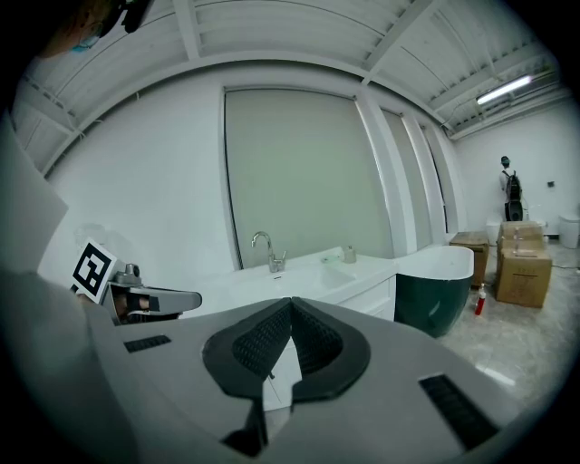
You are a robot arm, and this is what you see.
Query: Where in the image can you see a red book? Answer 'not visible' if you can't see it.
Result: not visible
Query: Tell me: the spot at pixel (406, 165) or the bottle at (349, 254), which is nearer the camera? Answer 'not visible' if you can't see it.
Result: Of the spot at pixel (406, 165) and the bottle at (349, 254), the one in front from the camera's view is the bottle at (349, 254).
